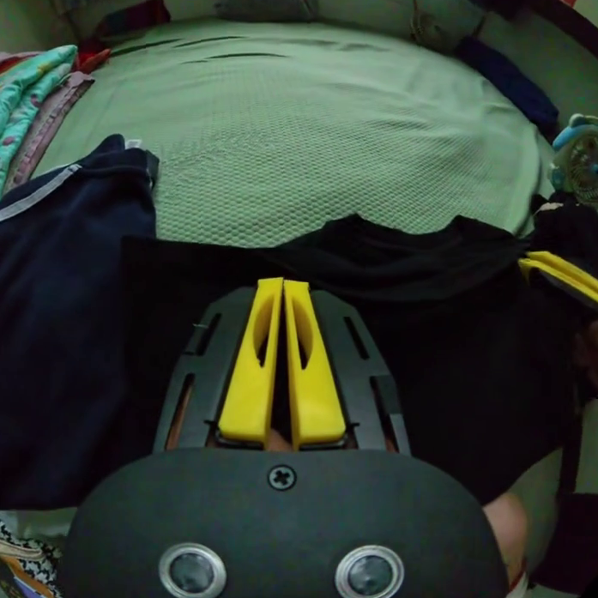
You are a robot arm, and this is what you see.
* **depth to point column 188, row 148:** 33.5 cm.
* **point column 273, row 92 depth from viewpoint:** 41.6 cm.
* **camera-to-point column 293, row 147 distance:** 35.5 cm.
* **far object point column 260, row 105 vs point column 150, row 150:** Point column 260, row 105.
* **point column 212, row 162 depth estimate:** 32.8 cm.
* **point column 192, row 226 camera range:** 29.1 cm.
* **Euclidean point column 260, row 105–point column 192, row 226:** 32.1 cm.
